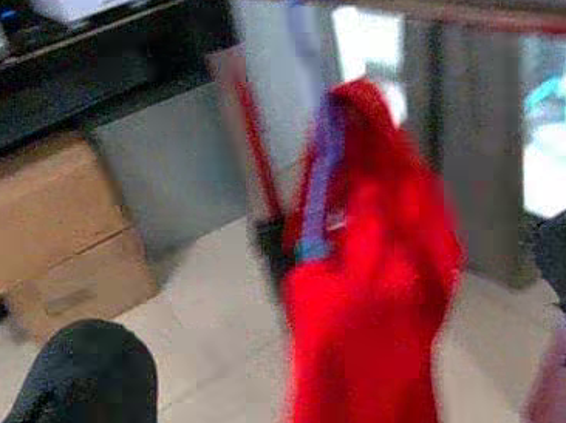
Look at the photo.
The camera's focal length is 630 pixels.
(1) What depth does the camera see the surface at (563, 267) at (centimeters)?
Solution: ~9.3 centimeters
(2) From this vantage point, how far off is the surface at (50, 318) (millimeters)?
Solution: ~1367 millimeters
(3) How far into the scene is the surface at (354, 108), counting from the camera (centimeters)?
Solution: ~34.1 centimeters
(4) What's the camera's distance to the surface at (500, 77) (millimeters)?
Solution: ~1044 millimeters
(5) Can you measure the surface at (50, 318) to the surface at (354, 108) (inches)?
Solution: ~47.2 inches
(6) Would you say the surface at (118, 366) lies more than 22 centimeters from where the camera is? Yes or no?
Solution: no
